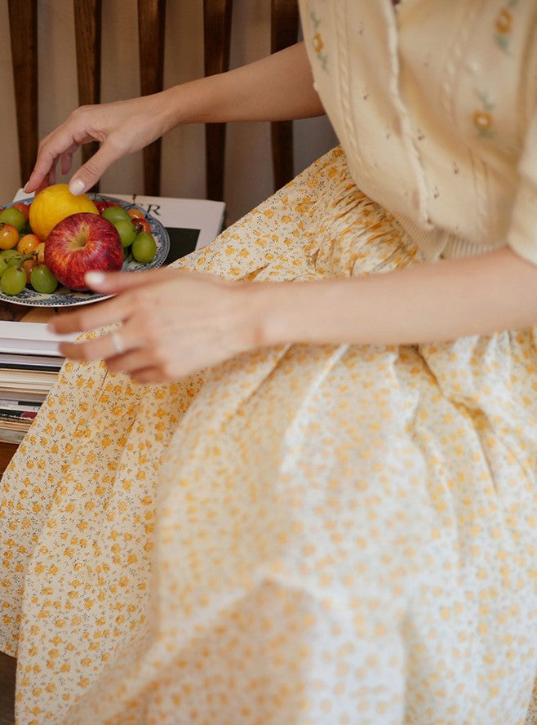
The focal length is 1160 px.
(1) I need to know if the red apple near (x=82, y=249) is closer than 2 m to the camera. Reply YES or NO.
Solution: YES.
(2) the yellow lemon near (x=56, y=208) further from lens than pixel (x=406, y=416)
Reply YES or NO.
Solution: YES.
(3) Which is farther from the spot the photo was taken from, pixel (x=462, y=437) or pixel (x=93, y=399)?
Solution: pixel (x=93, y=399)
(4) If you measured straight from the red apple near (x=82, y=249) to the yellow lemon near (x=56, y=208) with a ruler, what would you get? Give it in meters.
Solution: 0.08
